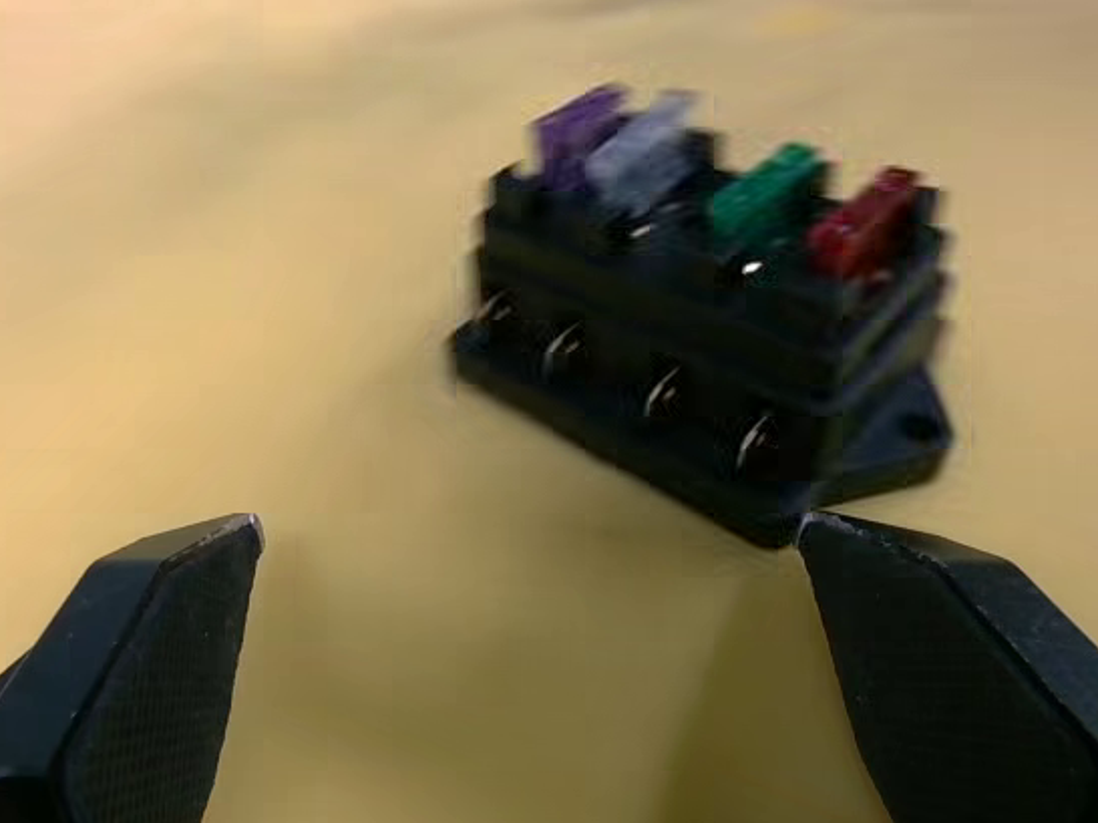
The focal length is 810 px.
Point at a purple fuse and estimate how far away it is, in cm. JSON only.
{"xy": [574, 129], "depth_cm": 12.3}
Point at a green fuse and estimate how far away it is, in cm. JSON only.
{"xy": [749, 210], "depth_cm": 10.8}
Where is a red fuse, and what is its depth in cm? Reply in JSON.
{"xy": [851, 240], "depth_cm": 10.2}
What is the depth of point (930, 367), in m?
0.13
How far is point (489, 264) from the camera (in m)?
0.14
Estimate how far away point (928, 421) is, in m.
0.12
